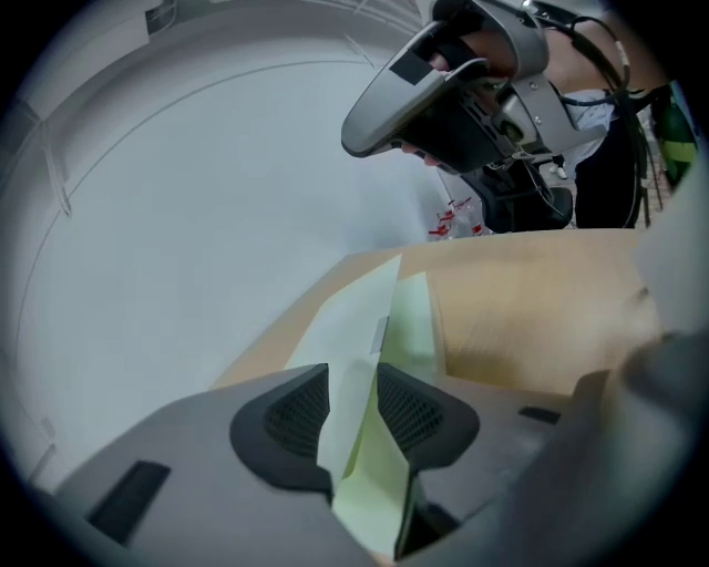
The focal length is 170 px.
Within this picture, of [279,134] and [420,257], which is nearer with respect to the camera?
[420,257]

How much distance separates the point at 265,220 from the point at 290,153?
40.0 cm

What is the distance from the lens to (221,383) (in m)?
0.540

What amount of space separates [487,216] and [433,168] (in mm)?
775

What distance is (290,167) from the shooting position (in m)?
0.730

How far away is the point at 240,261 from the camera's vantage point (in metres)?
0.663

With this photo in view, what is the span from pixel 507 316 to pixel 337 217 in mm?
865

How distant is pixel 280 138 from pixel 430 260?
0.957 meters

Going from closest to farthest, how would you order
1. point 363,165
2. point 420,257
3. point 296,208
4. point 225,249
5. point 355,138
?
point 355,138
point 420,257
point 225,249
point 296,208
point 363,165

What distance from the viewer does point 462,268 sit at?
29.2 centimetres

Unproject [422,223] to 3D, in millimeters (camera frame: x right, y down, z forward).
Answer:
(536, -470, 1216)

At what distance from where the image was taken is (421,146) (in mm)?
100

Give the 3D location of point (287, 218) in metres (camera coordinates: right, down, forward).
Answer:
(-0.321, -0.313, 0.752)

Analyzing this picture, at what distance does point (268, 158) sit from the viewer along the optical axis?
670mm

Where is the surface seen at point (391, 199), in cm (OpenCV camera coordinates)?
(25.6, -56.7, 105.6)

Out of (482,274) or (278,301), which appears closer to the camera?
(482,274)

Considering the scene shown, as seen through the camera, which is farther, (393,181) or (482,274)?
(393,181)

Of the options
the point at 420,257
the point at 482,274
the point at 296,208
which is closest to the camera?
the point at 482,274

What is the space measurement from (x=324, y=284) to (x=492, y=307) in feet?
2.103

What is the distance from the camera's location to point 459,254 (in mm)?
334

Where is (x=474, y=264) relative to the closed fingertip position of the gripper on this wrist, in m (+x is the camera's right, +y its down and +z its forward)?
(0.224, -0.090, 0.171)

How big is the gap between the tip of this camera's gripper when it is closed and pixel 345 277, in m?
0.556

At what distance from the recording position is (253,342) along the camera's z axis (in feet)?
2.295

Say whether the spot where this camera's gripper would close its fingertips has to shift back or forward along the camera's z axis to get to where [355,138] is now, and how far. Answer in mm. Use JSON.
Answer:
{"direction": "back", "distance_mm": 19}

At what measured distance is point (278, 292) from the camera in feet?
2.476

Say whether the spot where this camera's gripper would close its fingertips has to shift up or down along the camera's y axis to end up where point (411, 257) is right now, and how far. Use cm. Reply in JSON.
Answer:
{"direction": "up", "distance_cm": 12.7}

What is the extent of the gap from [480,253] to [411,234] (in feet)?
3.042
